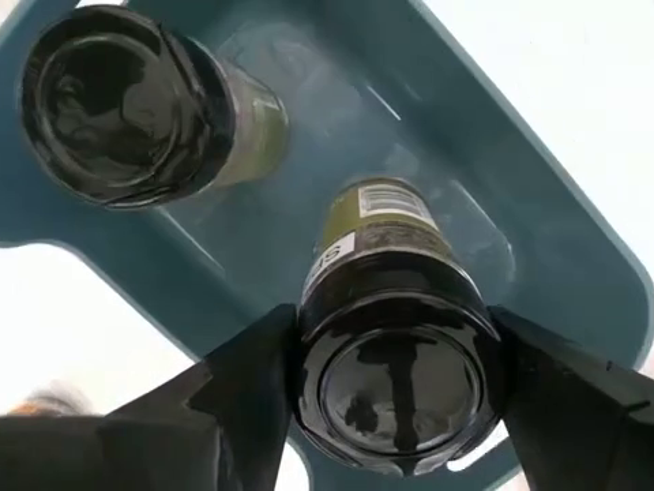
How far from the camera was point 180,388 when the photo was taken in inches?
2.61

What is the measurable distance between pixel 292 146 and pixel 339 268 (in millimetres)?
118

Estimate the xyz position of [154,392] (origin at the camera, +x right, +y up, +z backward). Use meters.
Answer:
(-0.025, -0.021, -0.066)

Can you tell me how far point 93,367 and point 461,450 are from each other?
0.726 ft

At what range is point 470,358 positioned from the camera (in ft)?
0.267

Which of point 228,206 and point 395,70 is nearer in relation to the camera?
point 395,70

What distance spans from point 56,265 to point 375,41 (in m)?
0.190

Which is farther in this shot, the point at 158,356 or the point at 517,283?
the point at 158,356

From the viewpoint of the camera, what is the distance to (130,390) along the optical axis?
24.7 centimetres

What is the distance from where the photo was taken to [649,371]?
8.66 inches

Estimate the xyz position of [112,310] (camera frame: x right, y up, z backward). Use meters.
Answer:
(-0.111, -0.034, -0.236)

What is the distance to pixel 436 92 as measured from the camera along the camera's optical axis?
0.537 feet

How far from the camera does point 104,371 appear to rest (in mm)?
245

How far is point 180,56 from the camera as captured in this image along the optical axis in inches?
3.88

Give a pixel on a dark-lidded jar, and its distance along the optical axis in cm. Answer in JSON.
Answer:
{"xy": [398, 360], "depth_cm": 8.3}

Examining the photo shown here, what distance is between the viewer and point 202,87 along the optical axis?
0.101 metres

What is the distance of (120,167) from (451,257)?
0.263ft

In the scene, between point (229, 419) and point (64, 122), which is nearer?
point (229, 419)
